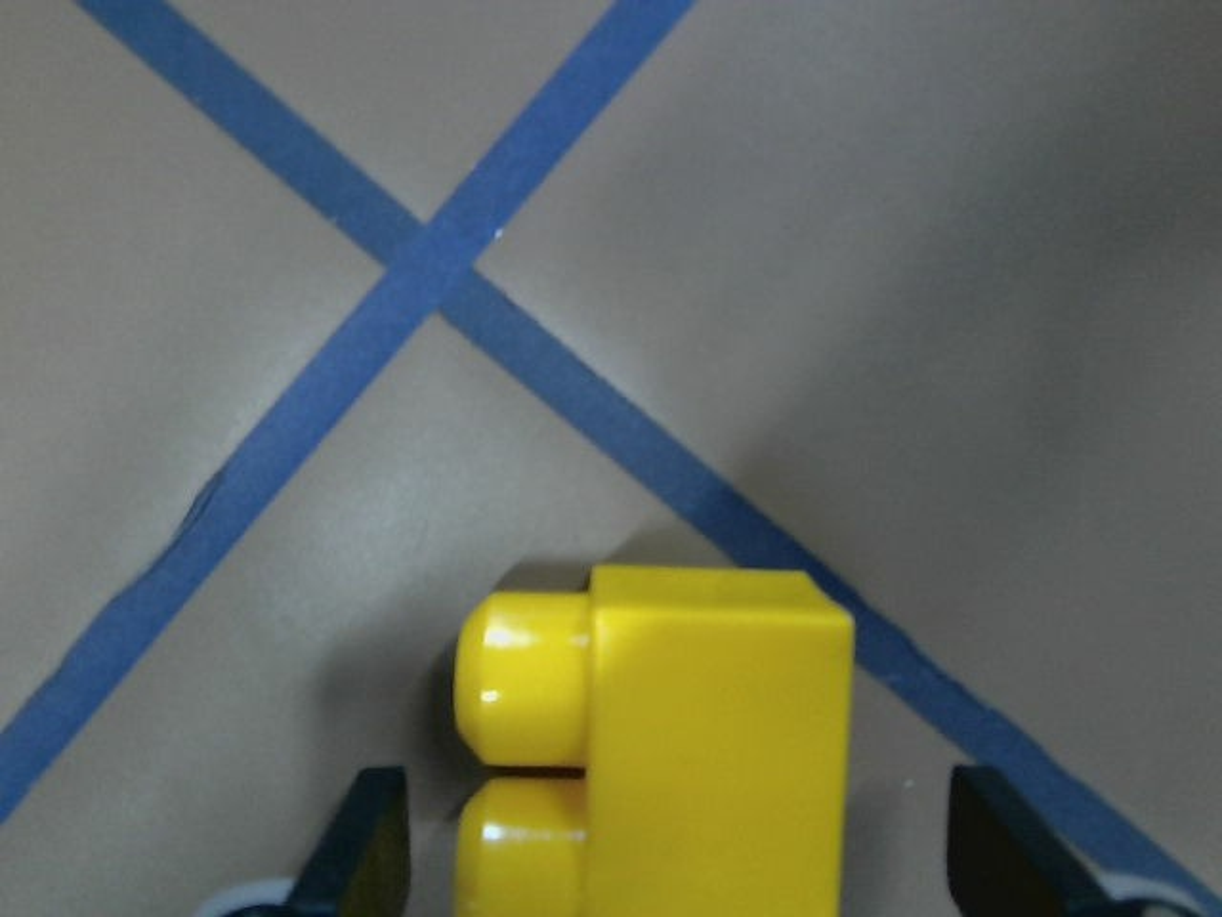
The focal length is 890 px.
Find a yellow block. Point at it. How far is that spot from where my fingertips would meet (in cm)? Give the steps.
Where the fingertips would meet: pixel (684, 779), depth ≈ 16.0 cm
Yellow block: pixel (688, 746), depth ≈ 13.0 cm
Ahead = object depth − fingertip depth = 13.0 − 16.0 = -3.0 cm
Right of the fingertips ≈ -0.2 cm
Down from the fingertips ≈ -1.6 cm
Distance = √(ahead² + right² + down²) = √((-3.0)² + (-0.2)² + (-1.6)²) = 3.4 cm
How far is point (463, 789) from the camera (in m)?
0.163
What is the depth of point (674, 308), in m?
0.158
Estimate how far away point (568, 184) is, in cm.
15.6
